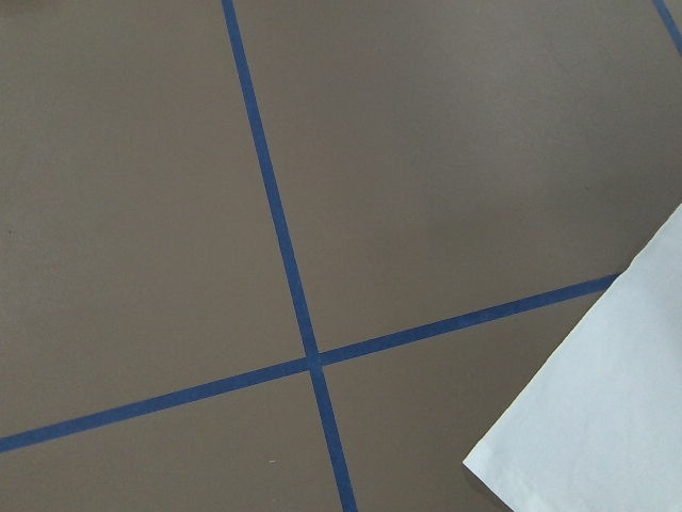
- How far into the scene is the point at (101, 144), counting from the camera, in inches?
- The depth of the point at (101, 144) is 16.2 in.
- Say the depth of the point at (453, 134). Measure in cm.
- The distance between the lens and the point at (453, 134) is 42.5 cm.
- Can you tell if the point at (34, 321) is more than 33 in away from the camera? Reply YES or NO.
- NO
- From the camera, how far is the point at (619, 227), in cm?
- The range from the camera to the point at (619, 227) is 40.8 cm.
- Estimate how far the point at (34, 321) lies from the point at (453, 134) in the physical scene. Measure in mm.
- The point at (453, 134) and the point at (34, 321) are 364 mm apart.
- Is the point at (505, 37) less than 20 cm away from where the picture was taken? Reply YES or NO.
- NO
